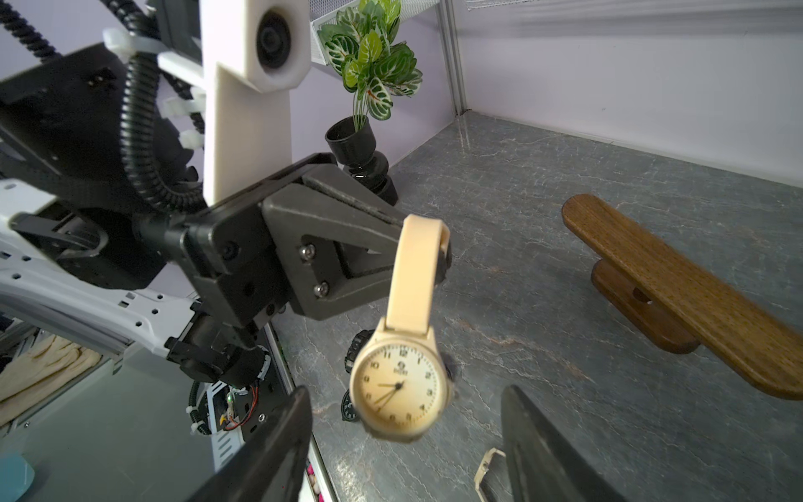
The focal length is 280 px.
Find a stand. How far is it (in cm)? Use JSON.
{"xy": [696, 295], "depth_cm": 26.9}
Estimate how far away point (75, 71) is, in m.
0.122
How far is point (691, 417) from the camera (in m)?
0.277
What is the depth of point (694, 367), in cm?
30.0
